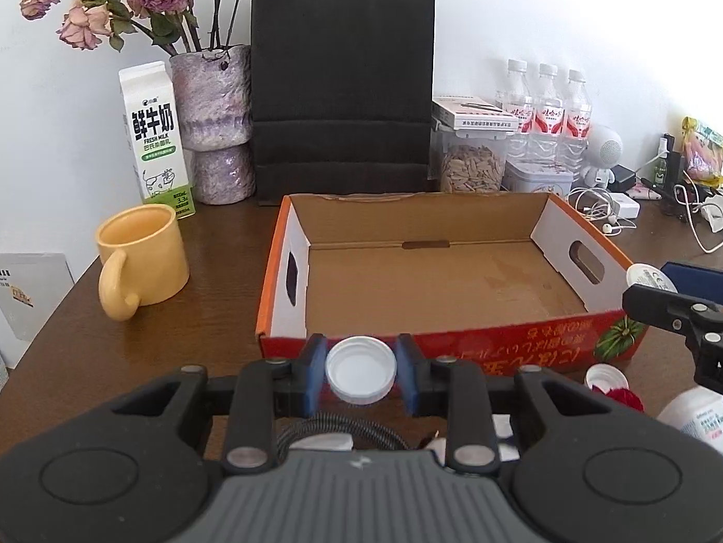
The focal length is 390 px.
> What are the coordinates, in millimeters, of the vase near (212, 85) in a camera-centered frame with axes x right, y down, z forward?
(-205, -224, 471)
